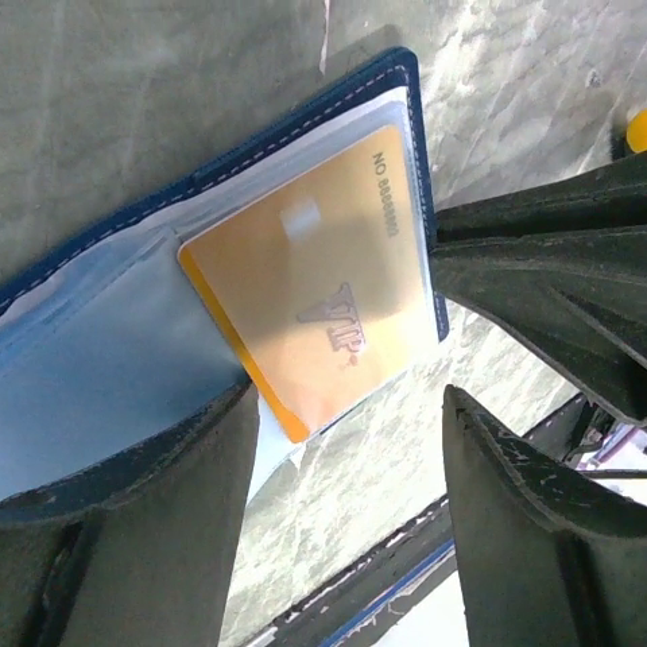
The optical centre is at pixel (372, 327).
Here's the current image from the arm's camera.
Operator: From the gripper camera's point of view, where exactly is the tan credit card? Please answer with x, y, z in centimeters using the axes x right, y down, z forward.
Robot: (-1.6, -1.4, 14.1)
